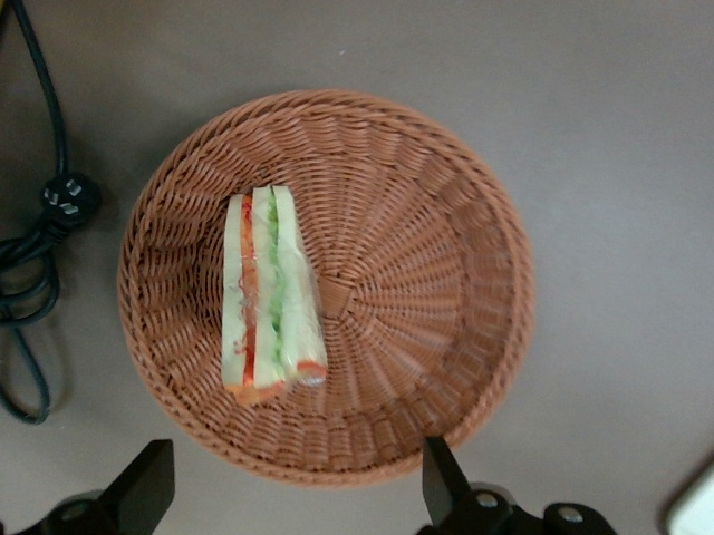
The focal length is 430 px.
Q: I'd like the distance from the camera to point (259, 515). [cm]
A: 40.2
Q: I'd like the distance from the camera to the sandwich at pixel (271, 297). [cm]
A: 28.0
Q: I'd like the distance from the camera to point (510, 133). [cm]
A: 33.1
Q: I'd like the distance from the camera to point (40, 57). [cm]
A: 31.7
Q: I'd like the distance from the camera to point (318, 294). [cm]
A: 34.7
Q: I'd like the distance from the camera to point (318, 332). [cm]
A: 28.1
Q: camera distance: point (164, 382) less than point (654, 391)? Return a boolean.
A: True
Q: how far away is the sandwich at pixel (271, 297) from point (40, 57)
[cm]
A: 25.2
